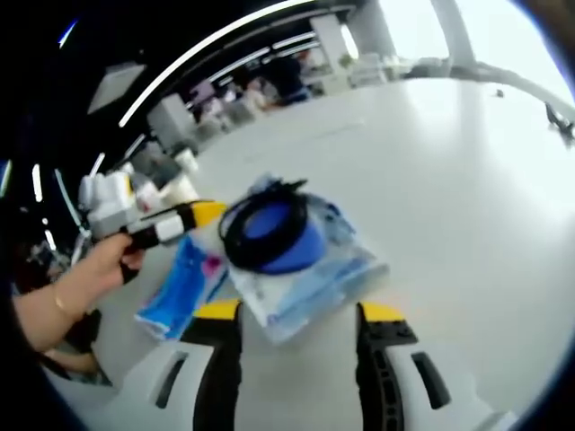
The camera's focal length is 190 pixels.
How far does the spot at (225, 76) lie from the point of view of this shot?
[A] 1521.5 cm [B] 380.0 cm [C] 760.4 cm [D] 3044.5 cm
[B]
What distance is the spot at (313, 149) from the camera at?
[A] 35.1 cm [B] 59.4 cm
[A]
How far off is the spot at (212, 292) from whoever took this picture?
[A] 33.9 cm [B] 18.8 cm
[B]
